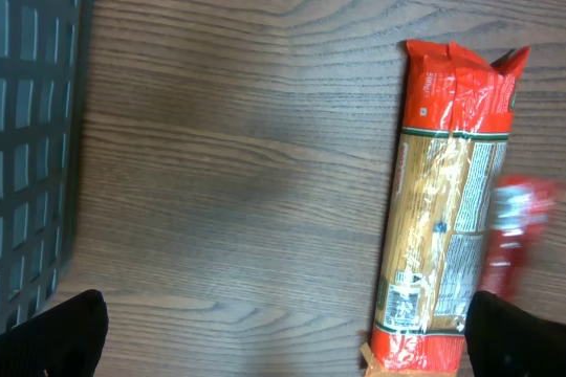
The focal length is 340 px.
1. Is the small barcode label too wide for the robot's fingers, which open to 5cm?
(a) Yes
(b) No
b
2. To be placed on the small barcode label, does the packet have to go down or up in the frame?
(a) down
(b) up
a
